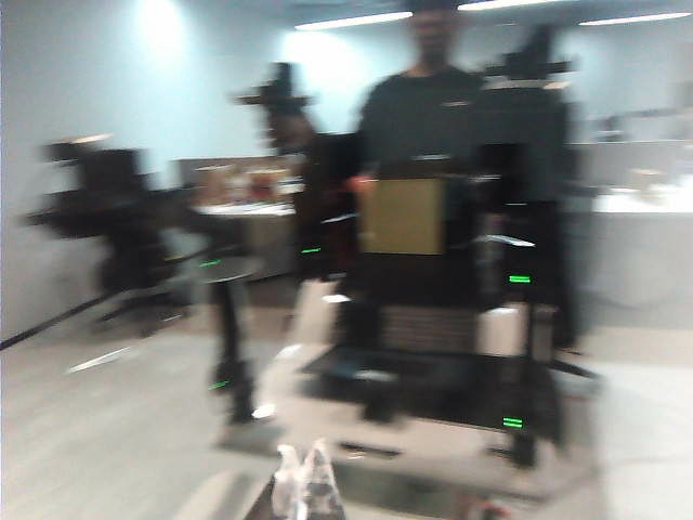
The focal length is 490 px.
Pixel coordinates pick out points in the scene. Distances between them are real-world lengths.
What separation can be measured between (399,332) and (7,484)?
6.207 feet

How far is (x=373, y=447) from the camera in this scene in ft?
3.335

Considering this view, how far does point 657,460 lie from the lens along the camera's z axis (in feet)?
6.361

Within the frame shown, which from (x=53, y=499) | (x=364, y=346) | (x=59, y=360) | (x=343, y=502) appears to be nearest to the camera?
(x=343, y=502)

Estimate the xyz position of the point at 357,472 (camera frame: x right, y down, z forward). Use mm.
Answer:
(10, 425, 979)

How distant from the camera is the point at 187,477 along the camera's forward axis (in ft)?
6.739

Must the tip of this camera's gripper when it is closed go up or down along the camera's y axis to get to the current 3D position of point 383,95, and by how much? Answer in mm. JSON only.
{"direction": "up", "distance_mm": 550}

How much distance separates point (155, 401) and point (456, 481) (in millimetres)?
2149

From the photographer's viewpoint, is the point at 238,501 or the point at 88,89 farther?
the point at 88,89

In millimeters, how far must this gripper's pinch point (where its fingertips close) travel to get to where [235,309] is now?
1010

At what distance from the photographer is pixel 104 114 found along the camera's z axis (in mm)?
3644

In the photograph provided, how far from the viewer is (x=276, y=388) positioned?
124.8 centimetres

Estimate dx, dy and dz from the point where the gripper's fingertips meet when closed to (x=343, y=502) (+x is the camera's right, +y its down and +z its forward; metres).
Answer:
(-0.008, 0.418, 0.827)

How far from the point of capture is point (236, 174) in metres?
3.979

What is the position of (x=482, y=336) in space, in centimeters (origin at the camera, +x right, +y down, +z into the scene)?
(35.2, 21.2, 133.7)

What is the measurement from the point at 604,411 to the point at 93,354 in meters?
2.997

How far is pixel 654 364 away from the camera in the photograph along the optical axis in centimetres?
264.2

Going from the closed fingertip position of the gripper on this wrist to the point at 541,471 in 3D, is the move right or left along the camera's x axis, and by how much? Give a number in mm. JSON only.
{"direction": "right", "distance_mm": 364}

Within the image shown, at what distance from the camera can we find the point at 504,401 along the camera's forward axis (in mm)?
1107

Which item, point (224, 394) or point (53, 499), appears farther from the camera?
point (53, 499)

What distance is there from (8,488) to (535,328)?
7.462 feet

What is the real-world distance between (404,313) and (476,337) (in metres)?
0.210

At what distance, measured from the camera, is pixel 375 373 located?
1065 mm

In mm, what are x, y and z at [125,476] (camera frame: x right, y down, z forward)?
(-962, 920, 2090)

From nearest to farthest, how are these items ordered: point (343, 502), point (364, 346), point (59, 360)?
point (343, 502)
point (364, 346)
point (59, 360)

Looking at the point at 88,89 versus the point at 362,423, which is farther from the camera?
the point at 88,89

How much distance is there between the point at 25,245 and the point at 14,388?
98.8 centimetres
